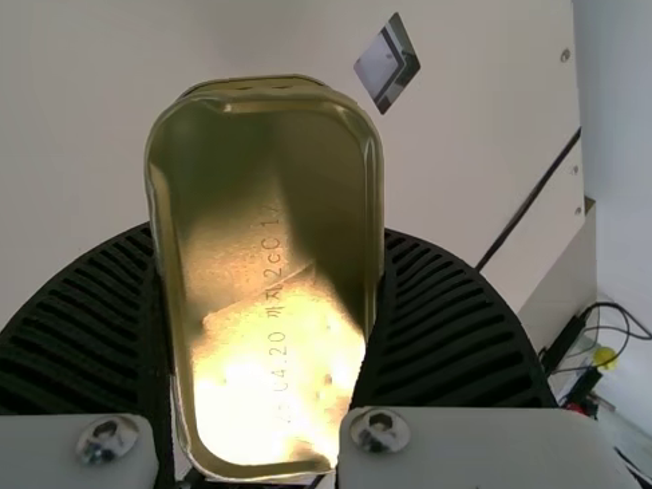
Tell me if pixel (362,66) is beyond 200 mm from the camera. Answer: yes
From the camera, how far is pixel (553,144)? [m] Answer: 0.691 m
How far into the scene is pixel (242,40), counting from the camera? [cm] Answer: 29.5 cm
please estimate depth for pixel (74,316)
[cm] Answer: 9.4 cm
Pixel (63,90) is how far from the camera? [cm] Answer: 24.1 cm
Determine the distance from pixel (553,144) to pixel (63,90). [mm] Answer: 622 mm
